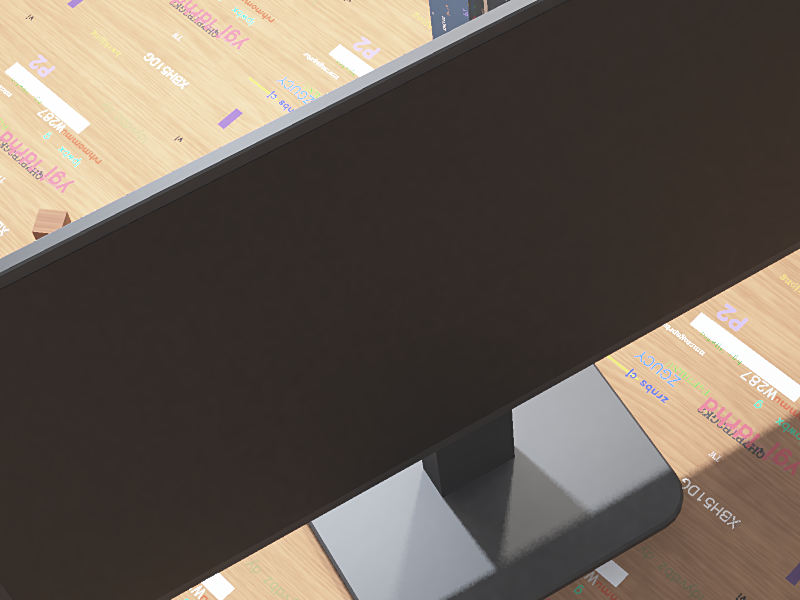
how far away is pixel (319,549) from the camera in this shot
116.4 centimeters

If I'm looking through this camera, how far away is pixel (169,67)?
138.0 centimeters

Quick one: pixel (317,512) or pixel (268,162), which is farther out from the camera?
pixel (317,512)

